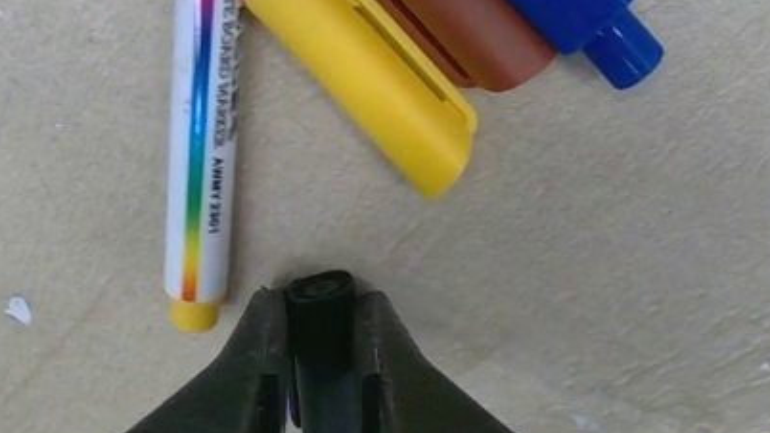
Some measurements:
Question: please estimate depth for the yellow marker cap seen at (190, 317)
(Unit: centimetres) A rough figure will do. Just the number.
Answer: 14

